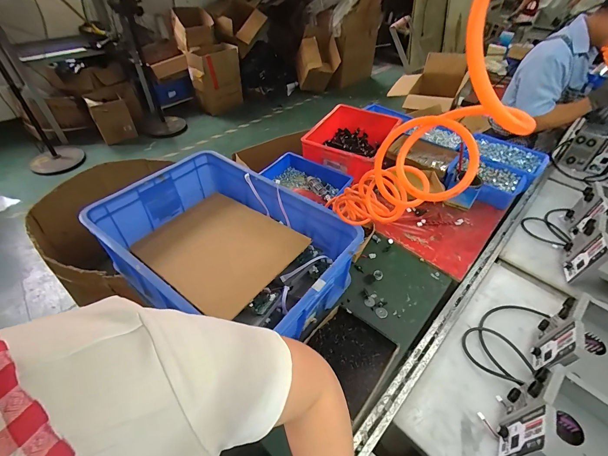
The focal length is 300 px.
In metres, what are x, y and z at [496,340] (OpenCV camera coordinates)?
(0.479, 0.281, 0.743)

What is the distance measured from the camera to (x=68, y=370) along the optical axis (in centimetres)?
14.1

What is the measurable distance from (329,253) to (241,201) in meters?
0.337

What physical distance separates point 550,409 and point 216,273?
696mm

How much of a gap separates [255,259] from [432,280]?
51.2 centimetres

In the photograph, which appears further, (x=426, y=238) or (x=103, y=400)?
(x=426, y=238)

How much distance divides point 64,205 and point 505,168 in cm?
175.5

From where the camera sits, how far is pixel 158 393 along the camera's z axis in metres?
0.161

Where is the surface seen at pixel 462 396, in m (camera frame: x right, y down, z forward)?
(0.348, 0.370, 0.653)

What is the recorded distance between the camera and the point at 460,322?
0.780m

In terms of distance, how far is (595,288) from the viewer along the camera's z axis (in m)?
0.838

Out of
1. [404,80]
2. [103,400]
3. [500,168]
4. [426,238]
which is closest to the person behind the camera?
[103,400]

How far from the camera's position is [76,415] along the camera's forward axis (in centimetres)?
13.9

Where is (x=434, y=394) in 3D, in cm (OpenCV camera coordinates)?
(28.6, 36.5, 65.2)

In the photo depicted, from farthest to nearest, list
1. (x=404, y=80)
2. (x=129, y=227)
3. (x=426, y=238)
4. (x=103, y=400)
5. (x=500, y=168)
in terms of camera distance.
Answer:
(x=404, y=80) > (x=500, y=168) > (x=426, y=238) > (x=129, y=227) > (x=103, y=400)

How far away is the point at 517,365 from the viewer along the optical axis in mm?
702

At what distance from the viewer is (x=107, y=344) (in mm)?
155

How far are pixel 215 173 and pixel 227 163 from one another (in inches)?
2.46

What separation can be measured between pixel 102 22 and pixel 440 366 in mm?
2899

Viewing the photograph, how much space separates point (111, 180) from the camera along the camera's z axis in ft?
4.240

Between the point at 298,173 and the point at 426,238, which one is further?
the point at 298,173

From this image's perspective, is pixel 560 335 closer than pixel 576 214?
Yes

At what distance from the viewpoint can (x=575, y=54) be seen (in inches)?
44.52
